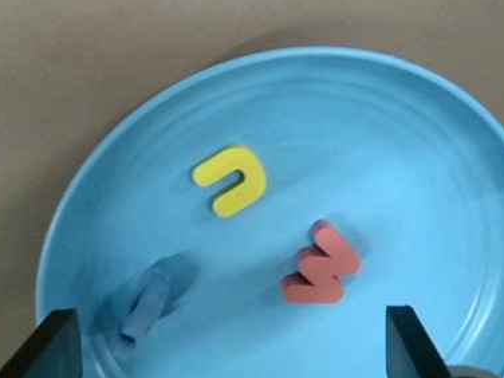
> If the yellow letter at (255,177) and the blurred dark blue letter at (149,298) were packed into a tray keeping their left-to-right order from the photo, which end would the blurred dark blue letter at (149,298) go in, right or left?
Left.
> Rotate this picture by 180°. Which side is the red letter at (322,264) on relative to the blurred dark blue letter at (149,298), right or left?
Left.
